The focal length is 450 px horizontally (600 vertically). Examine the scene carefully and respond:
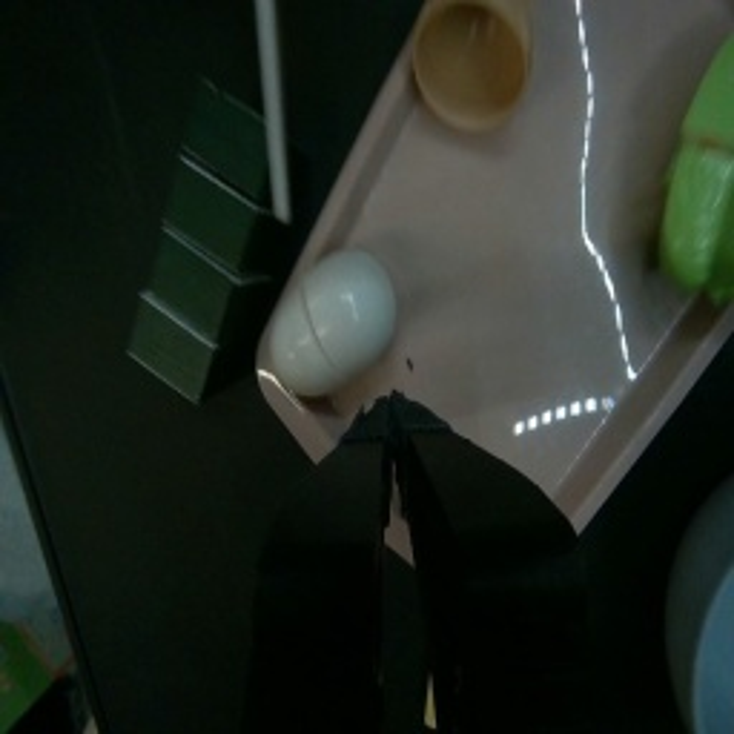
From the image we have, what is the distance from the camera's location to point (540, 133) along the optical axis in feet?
0.623

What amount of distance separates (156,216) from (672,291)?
0.244 m

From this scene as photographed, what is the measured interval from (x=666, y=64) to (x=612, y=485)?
129mm

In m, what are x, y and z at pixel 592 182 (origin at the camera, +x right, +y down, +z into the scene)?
(0.094, -0.058, 0.188)

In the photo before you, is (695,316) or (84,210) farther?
(84,210)

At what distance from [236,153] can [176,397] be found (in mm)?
111

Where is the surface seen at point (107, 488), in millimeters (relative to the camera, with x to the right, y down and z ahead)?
(-149, 53, 255)

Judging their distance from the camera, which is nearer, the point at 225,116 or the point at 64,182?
the point at 225,116

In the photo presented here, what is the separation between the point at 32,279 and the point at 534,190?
0.876ft

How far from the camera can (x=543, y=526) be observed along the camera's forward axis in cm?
7.6

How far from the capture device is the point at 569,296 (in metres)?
0.195

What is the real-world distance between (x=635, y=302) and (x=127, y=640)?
302mm

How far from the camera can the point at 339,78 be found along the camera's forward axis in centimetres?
20.6

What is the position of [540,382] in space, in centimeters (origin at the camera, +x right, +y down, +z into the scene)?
(7.7, 0.6, 20.1)

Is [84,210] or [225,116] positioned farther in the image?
[84,210]

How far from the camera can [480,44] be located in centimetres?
17.5

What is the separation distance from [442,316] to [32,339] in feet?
0.757

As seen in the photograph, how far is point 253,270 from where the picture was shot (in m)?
0.197

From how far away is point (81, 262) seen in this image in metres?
0.243

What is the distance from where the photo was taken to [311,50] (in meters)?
0.208

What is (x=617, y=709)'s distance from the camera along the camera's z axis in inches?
8.40
